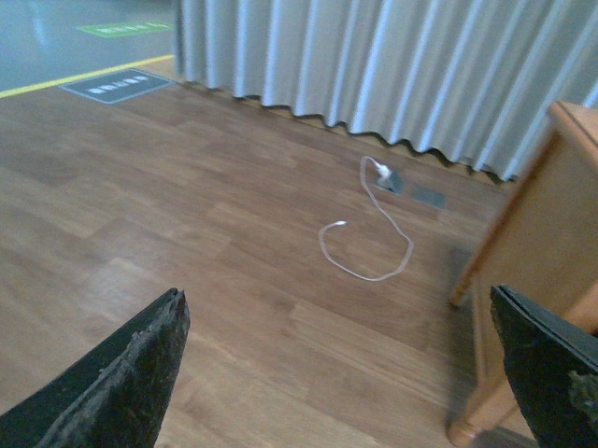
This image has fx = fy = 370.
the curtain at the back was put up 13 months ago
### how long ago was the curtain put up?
the curtain was put up 13 months ago.

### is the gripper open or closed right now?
wide open

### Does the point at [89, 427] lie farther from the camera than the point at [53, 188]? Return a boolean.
false

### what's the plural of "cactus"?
cacti or cactuses

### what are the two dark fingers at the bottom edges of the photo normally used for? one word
gripping

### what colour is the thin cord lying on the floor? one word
white

